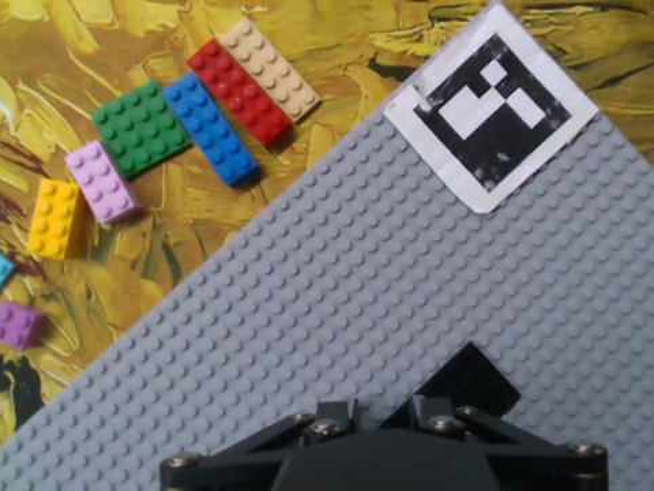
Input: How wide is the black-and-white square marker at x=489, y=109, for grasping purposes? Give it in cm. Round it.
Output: 7 centimeters
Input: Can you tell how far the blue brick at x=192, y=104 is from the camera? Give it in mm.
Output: 264 millimeters
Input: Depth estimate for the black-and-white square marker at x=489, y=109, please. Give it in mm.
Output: 275 millimeters
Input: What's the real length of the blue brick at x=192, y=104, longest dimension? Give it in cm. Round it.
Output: 5 centimeters
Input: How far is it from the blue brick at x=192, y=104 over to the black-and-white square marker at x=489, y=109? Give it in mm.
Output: 129 millimeters
